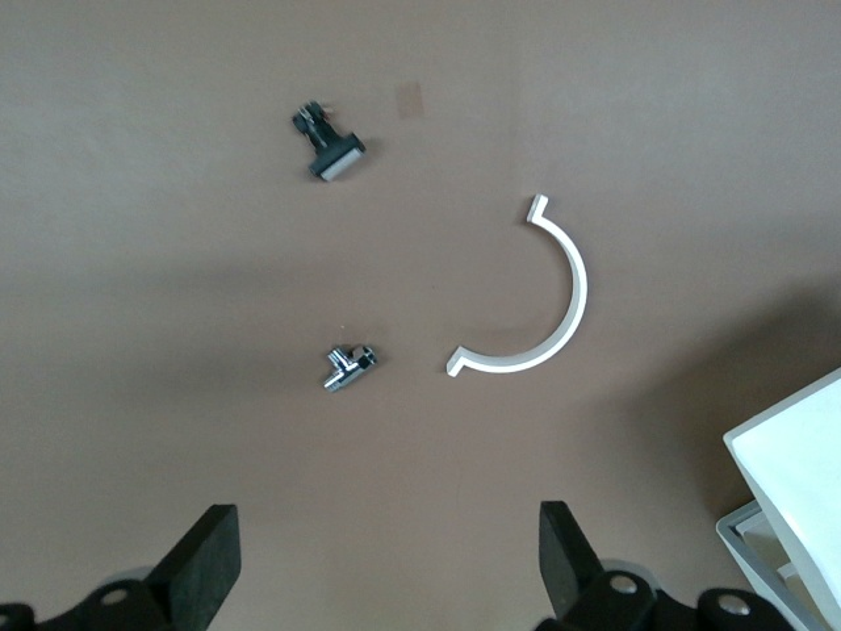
1. What forward distance along the gripper's pointing direction separates the fingertips from the white curved strip at pixel (463, 358) in mm? Leave out the unit.
341
2. What side-to-side motion aligns the claw with the white curved strip at pixel (463, 358) in mm? Leave out the unit. Positive means left.
-48
